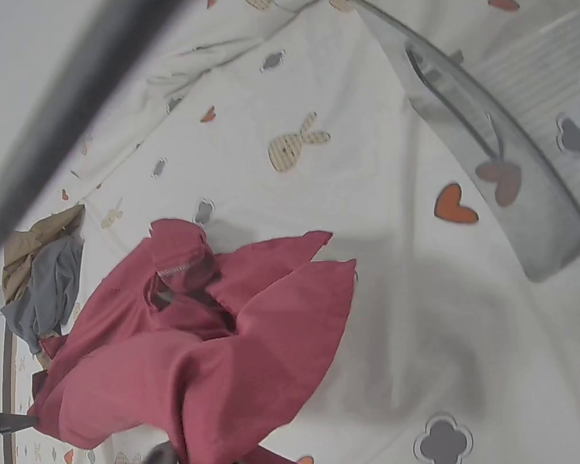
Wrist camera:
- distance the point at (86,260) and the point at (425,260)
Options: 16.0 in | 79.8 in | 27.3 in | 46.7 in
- 27.3 in
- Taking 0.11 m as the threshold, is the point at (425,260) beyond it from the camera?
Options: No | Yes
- Yes
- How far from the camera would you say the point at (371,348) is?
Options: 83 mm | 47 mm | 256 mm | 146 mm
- 256 mm
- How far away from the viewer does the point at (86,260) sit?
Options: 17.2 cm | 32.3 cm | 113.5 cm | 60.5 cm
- 60.5 cm
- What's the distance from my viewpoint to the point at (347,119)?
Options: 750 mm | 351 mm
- 351 mm
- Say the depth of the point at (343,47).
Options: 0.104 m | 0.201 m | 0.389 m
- 0.389 m
